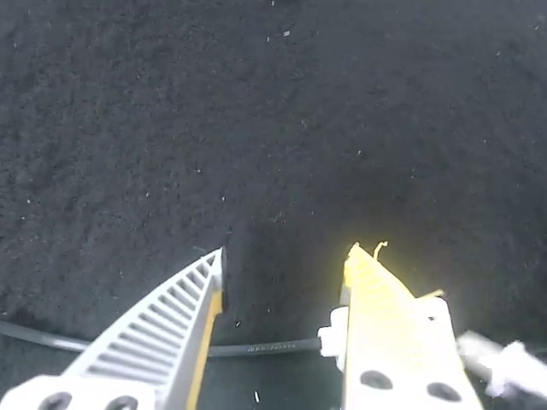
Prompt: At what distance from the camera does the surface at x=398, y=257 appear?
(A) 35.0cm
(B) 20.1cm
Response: B

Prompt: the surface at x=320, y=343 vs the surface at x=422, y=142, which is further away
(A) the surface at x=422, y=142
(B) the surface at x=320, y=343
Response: A

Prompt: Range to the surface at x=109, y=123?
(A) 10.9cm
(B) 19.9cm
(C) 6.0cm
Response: B

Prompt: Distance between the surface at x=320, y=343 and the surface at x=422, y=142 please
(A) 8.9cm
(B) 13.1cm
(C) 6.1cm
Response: B

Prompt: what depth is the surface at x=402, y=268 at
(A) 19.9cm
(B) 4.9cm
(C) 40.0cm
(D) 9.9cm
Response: A

